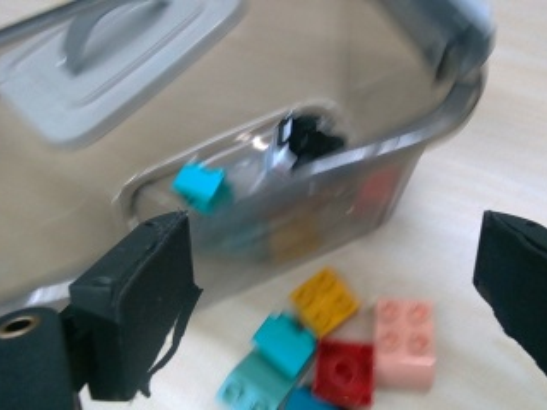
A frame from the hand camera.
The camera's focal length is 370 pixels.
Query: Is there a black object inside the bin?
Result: Yes, there is.
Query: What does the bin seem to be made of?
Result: It seems to be made of clear plastic.
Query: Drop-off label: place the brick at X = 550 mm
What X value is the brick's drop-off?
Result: 550 mm
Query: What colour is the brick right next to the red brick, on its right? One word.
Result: Pink
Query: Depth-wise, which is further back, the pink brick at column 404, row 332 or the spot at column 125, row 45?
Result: Depth comparison of the pink brick at column 404, row 332 and the spot at column 125, row 45: the farther is the spot at column 125, row 45.
